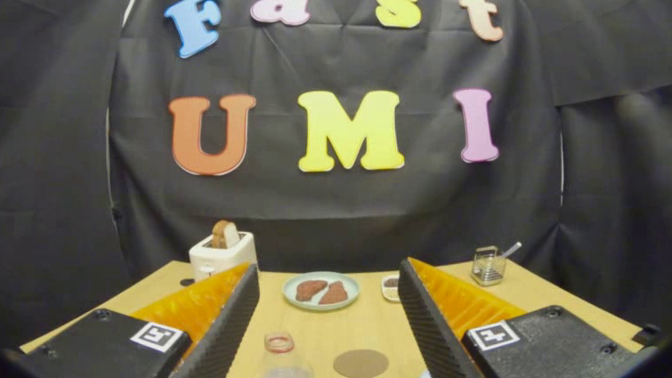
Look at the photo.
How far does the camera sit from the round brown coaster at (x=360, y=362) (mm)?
About 437 mm.
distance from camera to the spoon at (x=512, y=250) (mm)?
About 674 mm.
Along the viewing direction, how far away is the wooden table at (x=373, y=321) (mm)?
About 581 mm.
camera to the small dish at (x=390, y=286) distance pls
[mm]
About 738 mm.
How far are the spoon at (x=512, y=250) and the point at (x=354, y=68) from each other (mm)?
About 829 mm.
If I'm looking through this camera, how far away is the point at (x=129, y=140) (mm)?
About 850 mm.
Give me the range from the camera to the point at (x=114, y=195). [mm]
About 878 mm.
